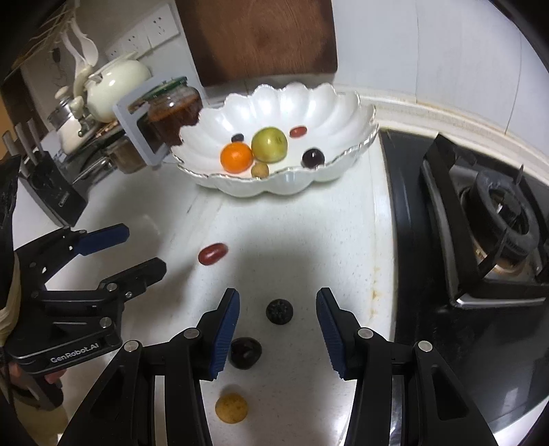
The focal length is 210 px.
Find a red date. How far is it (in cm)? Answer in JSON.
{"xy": [216, 251], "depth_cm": 20.9}
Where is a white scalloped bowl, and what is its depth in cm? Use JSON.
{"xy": [342, 127], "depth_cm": 28.5}
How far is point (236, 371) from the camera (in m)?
0.15
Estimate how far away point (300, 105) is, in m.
0.33
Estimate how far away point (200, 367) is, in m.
0.06
